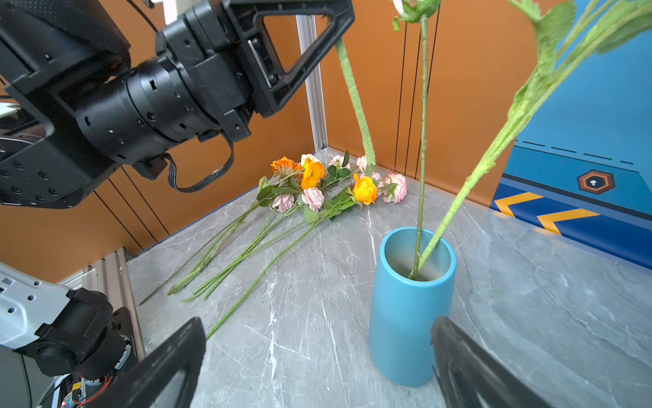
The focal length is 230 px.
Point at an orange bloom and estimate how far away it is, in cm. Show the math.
Pixel: (365, 191)
Edge pixels: (364, 203), (366, 176)
Size in the image = sqrt((366 - 364)**2 + (203 - 176)**2) = 27 px
Physical size ~ 6.6 cm
Depth = focal length * physical size / size in the image = 230 * 6.6 / 27 = 56.2 cm
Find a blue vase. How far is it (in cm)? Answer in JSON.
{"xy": [408, 302], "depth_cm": 21.7}
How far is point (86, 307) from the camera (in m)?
0.334
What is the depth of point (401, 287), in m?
0.213
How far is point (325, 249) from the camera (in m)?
0.528
